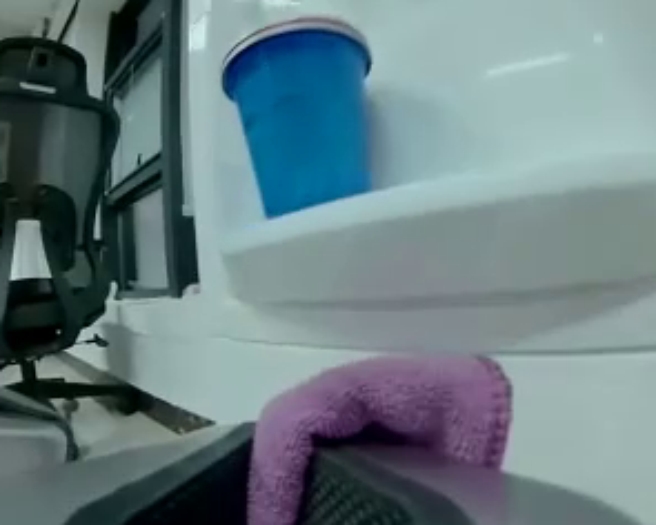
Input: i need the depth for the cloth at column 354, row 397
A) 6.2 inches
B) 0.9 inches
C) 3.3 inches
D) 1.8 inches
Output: C
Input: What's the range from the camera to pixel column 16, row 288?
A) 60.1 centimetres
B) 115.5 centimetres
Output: A
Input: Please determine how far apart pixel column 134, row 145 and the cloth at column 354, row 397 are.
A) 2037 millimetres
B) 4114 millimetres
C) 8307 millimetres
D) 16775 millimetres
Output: A
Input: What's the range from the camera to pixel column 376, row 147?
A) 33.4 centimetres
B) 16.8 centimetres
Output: B
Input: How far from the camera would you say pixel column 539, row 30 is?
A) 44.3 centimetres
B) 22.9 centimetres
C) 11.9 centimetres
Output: C
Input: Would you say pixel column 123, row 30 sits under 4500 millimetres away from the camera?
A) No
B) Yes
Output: B
